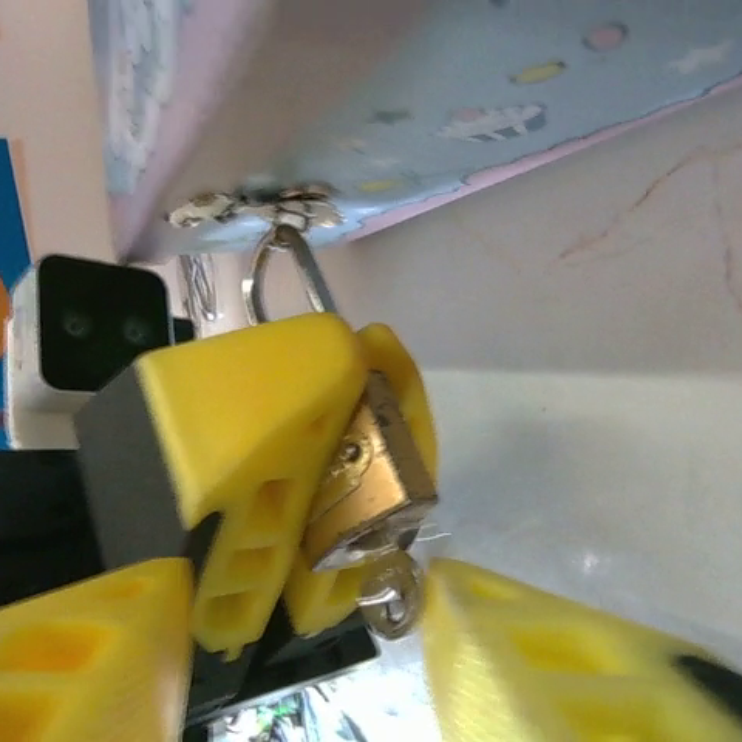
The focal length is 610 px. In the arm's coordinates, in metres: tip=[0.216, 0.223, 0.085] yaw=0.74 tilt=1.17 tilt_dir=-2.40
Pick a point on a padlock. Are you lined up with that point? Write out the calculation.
Padlock: at (374, 473)
Going straight down, the gripper lands at: (656, 475)
Offset right in the picture ≈ -0.006 m
Offset up in the picture ≈ 0.013 m
Picture right, in the arm's axes = (cos(yaw), sin(yaw)) = (cos(0.74), sin(0.74)) = (0.738, 0.674)
Picture up, in the arm's axes = (-sin(yaw), cos(yaw)) = (-0.674, 0.738)
Move = offset right * picture right + offset up * picture up = -0.006 * (0.738, 0.674) + 0.013 * (-0.674, 0.738) = (-0.013, 0.006) m
Target = tip + move = (0.216, 0.223) + (-0.013, 0.006) = (0.203, 0.229) m
Distance to move = sqrt((-0.013)^2 + 0.006^2) = 0.014 m
Lined up (within 0.02 m)? 0.014 < 0.02, so yes
